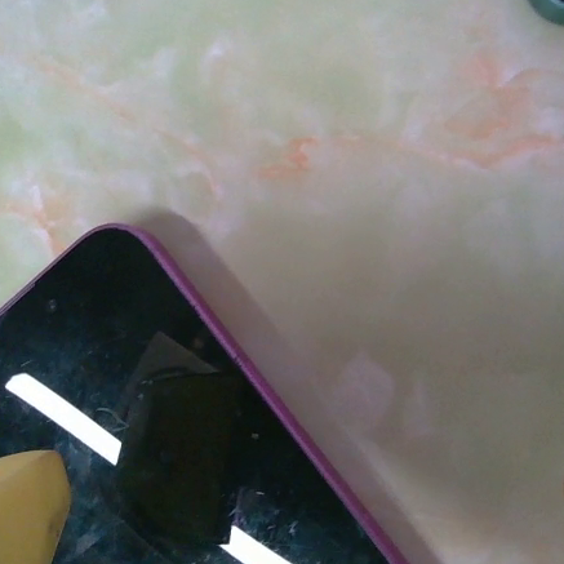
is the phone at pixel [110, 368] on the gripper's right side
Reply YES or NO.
NO
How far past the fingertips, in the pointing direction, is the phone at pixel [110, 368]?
about 2.4 cm
